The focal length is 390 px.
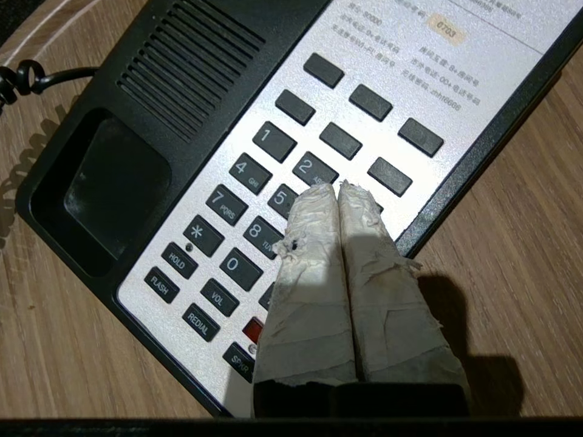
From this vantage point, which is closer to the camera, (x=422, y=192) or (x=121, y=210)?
(x=422, y=192)

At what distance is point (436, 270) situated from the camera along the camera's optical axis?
17.2 cm

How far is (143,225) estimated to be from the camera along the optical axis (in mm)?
173

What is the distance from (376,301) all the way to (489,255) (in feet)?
0.38

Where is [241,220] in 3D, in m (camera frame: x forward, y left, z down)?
(0.149, 0.019, 0.001)

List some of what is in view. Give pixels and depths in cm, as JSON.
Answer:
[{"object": "keys", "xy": [227, 205], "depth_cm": 15.0}, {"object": "empty rectangular cradle", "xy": [106, 187], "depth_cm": 17.9}]

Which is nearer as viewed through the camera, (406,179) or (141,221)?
(406,179)

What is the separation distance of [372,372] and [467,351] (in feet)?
0.39

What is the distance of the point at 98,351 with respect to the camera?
193 millimetres

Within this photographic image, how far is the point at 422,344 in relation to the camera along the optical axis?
0.230 ft

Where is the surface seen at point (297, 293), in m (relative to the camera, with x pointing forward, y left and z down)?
(0.082, -0.001, 0.016)

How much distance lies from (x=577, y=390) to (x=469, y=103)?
124mm

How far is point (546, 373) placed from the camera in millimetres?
158

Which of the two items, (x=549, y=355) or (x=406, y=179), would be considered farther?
(x=549, y=355)

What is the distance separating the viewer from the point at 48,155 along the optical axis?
177 mm

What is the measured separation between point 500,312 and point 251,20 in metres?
0.16

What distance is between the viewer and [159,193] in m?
0.17

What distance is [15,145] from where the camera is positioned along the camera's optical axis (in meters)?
0.22
